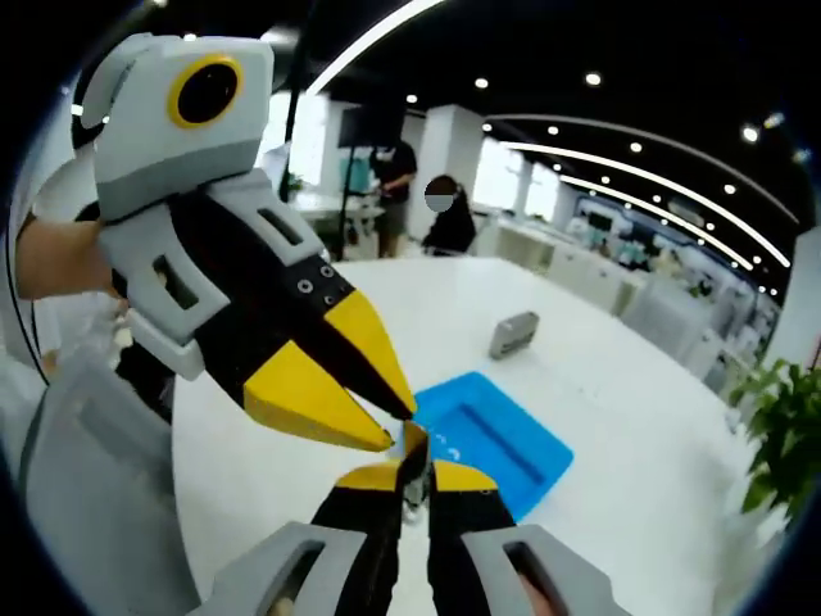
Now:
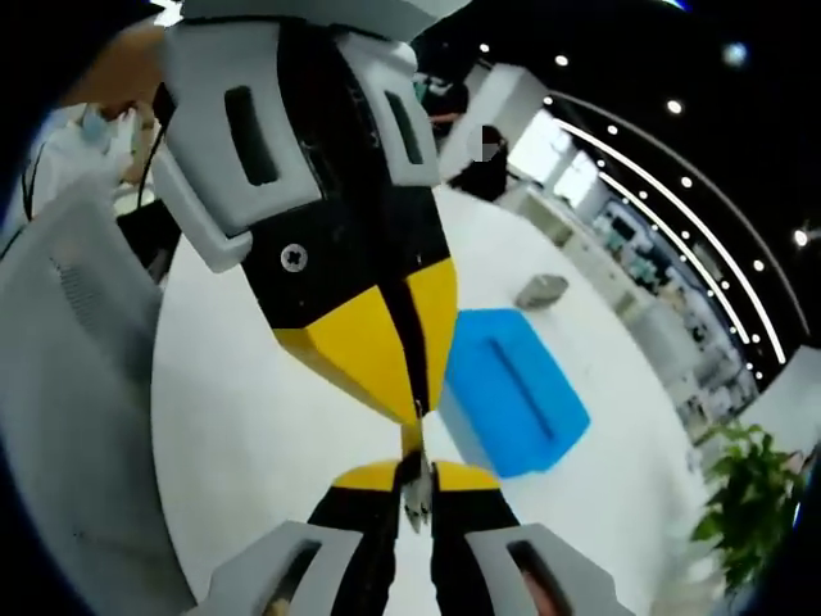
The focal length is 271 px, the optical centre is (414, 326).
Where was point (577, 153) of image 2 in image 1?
[533, 166]
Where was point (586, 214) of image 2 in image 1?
[562, 223]
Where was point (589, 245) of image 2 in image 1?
[573, 253]
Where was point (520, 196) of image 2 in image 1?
[493, 233]
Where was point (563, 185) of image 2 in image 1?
[531, 203]
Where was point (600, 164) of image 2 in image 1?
[557, 168]
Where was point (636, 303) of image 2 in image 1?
[636, 290]
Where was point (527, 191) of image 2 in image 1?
[499, 225]
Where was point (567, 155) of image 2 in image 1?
[525, 173]
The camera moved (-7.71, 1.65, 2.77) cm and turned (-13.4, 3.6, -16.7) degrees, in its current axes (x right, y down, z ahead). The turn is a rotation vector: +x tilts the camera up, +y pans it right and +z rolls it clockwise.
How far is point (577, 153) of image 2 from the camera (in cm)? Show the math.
In image 1: (533, 166)
Lens distortion: too large to triangulate
Depth by eye ≈ 375.3 cm
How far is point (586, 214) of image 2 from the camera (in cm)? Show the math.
In image 1: (562, 223)
Lens distortion: too large to triangulate
Depth by eye ≈ 447.0 cm
